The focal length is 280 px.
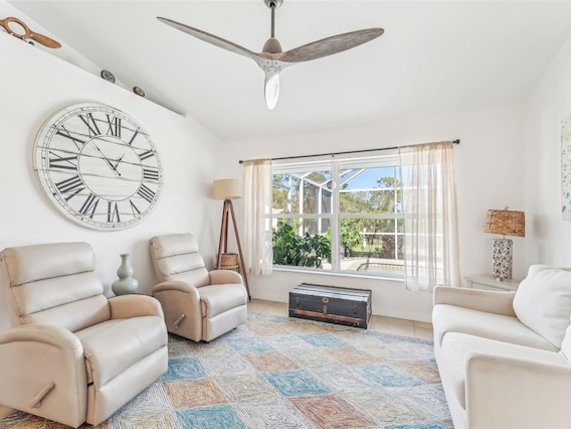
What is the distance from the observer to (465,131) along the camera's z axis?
9.86ft

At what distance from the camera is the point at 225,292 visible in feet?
9.04

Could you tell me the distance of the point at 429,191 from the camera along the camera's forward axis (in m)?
3.05

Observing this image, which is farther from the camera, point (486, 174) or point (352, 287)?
point (352, 287)

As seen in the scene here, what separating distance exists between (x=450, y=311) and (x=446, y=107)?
7.00 ft

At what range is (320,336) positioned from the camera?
9.10 ft

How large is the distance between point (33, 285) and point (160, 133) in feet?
6.71

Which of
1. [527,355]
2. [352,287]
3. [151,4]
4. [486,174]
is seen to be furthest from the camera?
[352,287]

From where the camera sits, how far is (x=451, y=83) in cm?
267

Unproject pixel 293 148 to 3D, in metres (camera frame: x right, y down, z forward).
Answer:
(0.10, -0.91, 3.87)

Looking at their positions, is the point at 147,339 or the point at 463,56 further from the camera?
the point at 463,56

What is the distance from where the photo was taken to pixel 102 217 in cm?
264

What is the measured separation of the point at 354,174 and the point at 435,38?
1712 millimetres

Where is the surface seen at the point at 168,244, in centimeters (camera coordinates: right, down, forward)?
(-127, 32, 301)

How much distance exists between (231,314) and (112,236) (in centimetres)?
142

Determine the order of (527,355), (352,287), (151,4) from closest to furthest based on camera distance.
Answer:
(527,355), (151,4), (352,287)

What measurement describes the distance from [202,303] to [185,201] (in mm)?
1578

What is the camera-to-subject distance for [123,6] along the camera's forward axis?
2.26m

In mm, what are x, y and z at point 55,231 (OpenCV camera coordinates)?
(-1916, 138, 2314)

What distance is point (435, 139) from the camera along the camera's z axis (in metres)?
3.12

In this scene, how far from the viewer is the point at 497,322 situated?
74.2 inches

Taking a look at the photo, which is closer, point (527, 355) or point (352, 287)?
point (527, 355)

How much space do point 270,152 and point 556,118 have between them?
2.95m
